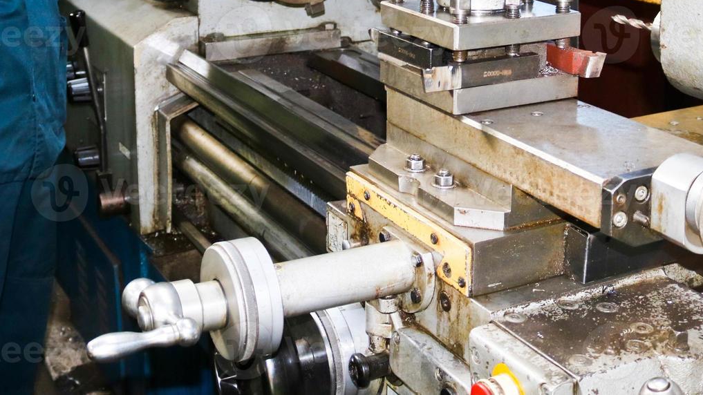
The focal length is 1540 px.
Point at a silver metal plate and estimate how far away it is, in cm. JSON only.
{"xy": [481, 25], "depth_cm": 206.5}
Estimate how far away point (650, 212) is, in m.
1.860
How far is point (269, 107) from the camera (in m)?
2.872
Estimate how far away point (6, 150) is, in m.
3.063
